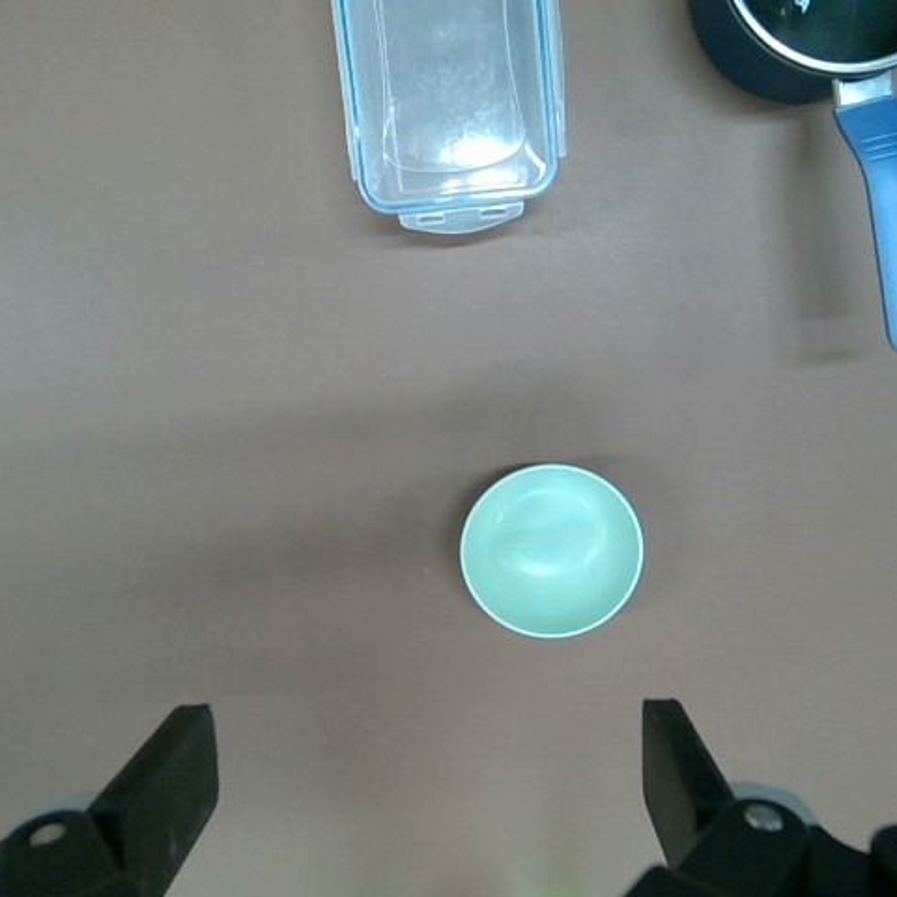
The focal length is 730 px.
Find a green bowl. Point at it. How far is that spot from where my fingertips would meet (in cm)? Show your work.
Where the fingertips would meet: pixel (429, 714), depth: about 16.4 cm
Green bowl: pixel (554, 537), depth: about 58.4 cm
Ahead = object depth - fingertip depth = 58.4 - 16.4 = 42.0 cm
Right of the fingertips: about 7.2 cm
Down from the fingertips: about 0.9 cm
Straight-line distance = sqrt(ahead^2 + right^2 + down^2) = sqrt(42.0^2 + 7.2^2 + 0.9^2) = 42.6 cm
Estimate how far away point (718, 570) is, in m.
0.593
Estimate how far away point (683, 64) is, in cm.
52.0
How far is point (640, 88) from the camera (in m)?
0.524
